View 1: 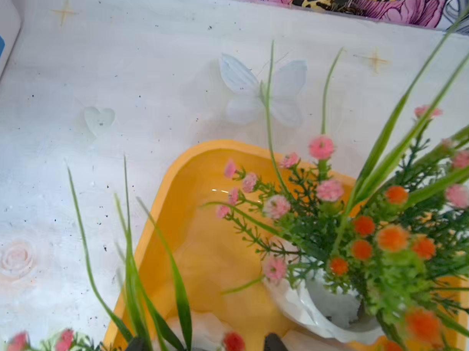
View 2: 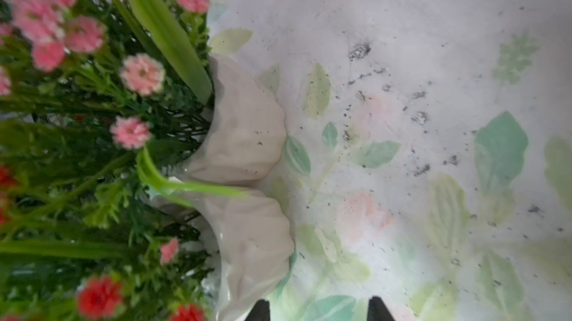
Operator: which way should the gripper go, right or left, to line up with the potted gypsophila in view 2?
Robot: left
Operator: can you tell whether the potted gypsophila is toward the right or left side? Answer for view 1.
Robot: right
